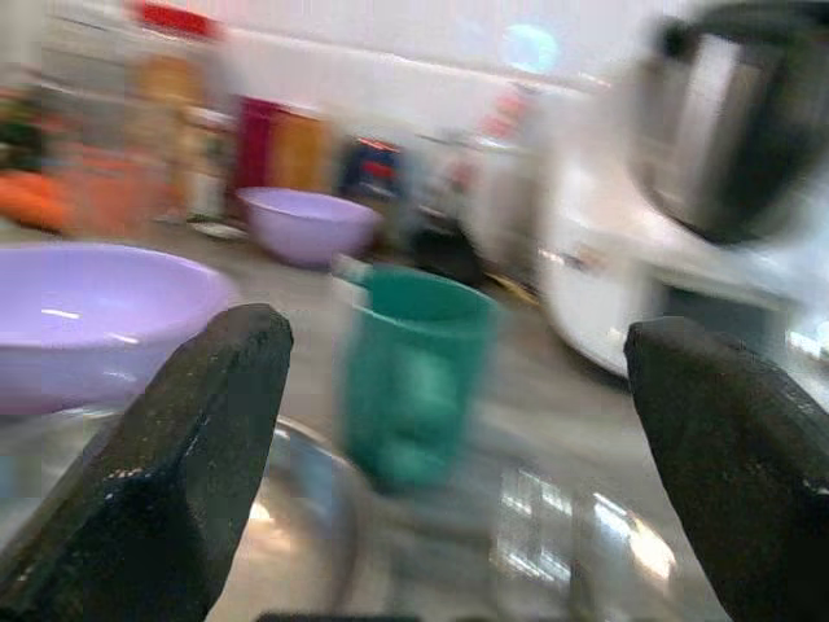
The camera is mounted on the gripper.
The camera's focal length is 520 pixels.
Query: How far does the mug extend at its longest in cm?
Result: about 11.8 cm
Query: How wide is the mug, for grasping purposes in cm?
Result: about 6.6 cm
